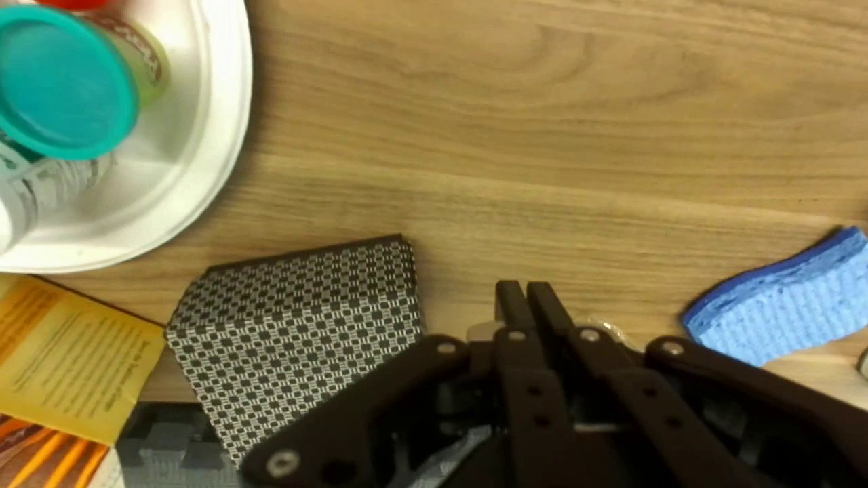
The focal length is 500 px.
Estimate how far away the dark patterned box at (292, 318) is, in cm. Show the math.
Actual size ~ 12.4 cm
Edges: (192, 388), (405, 240)
Apparent size = sqrt((405 - 192)**2 + (388 - 240)**2) = 259 px
Distance = focal length * actual size / apparent size = 500 * 12.4 / 259 = 23.9 cm
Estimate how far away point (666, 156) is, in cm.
27.2
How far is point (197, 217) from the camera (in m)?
0.258
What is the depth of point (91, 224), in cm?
23.4
